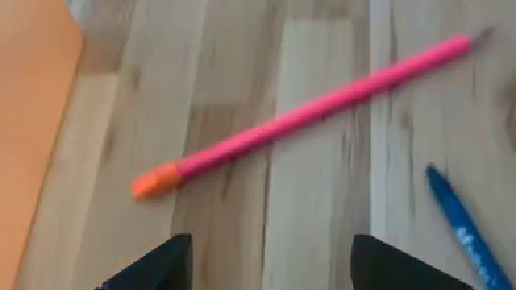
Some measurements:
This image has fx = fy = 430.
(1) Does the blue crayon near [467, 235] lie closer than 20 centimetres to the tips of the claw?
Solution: Yes
